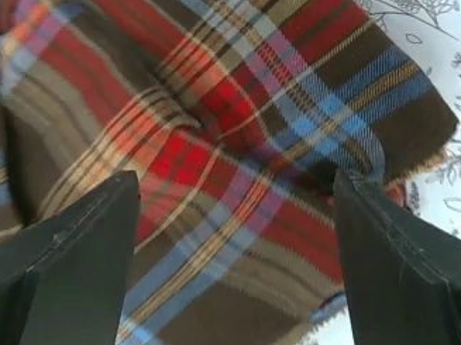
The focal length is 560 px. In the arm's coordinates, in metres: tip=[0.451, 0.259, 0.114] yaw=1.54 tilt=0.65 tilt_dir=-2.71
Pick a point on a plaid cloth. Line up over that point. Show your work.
Plaid cloth: at (152, 35)
Where the gripper would land: (285, 124)
Error right in the image ≈ -0.053 m
Error up in the image ≈ 0.028 m
Image right, in the arm's axes = (cos(yaw), sin(yaw)) = (cos(1.54), sin(1.54)) = (0.031, 1.000)
Image up, in the arm's axes = (-sin(yaw), cos(yaw)) = (-1.000, 0.031)
Move = error right × image right + error up × image up = -0.053 × (0.031, 1.000) + 0.028 × (-1.000, 0.031) = (-0.030, -0.052) m
New position = tip + move = (0.451, 0.259) + (-0.030, -0.052) = (0.421, 0.207) m
Distance to move = √((-0.030)² + (-0.052)²) = 0.060 m
Lined up before the move (within 0.02 m)? 0.060 ≥ 0.02, so no
